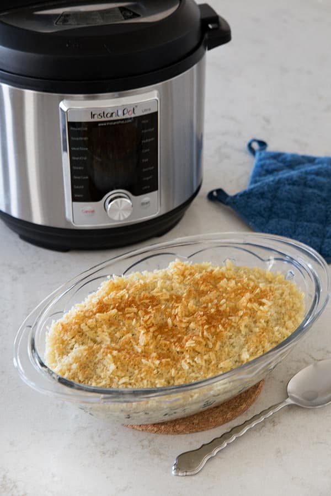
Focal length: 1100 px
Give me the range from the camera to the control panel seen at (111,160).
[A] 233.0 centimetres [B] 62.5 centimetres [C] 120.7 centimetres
C
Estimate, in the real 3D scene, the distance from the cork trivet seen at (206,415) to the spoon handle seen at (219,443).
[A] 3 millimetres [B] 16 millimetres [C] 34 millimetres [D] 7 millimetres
C
